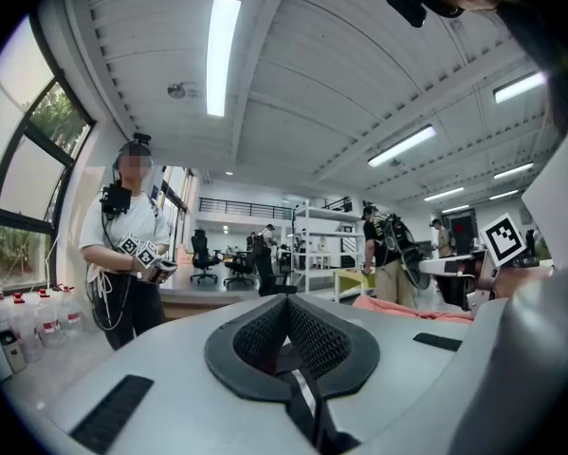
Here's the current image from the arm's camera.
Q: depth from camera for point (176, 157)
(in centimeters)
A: Roughly 223.1 cm
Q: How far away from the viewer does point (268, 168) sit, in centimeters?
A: Roughly 297.5 cm
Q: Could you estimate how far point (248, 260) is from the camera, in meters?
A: Roughly 2.920 m
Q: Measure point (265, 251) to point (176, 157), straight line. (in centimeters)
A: Roughly 249.6 cm
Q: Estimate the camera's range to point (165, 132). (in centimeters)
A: Roughly 170.2 cm
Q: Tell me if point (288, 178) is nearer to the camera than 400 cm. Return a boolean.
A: True
